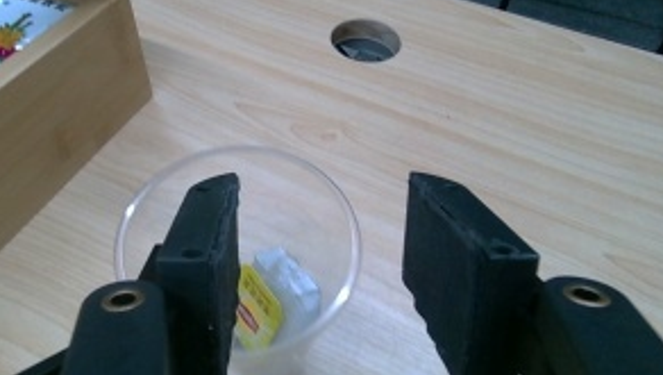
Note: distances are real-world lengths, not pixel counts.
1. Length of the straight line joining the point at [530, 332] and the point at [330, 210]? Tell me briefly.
About 9.2 cm.
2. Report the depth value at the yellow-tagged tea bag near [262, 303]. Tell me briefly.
Approximately 18.5 cm.
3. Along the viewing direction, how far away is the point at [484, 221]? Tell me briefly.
Roughly 8.0 cm from the viewpoint.
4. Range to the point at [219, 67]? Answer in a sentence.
I'd estimate 32.2 cm.
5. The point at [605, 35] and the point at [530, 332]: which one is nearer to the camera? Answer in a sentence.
It's the point at [530, 332].
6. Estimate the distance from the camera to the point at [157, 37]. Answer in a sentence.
The camera is 33.4 cm from the point at [157, 37].
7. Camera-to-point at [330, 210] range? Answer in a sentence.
It's 16.0 cm away.
